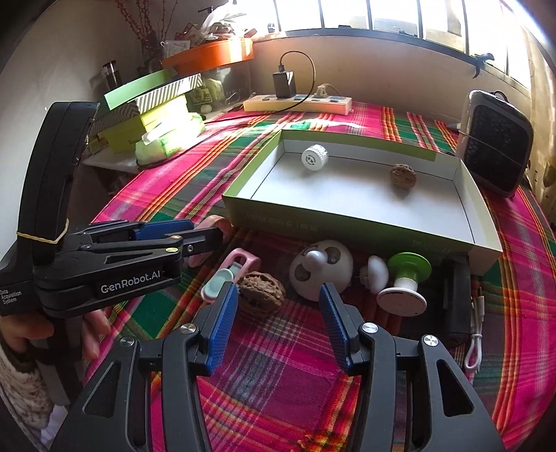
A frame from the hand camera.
Tell me the distance from the viewpoint to the point at (275, 154).
Answer:
about 0.254 m
I want to know how far the point at (104, 174) is from the camera.
Answer:
about 0.737 m
Can you estimate how far the point at (356, 239) is from the point at (275, 154)?
Answer:
about 0.158 m
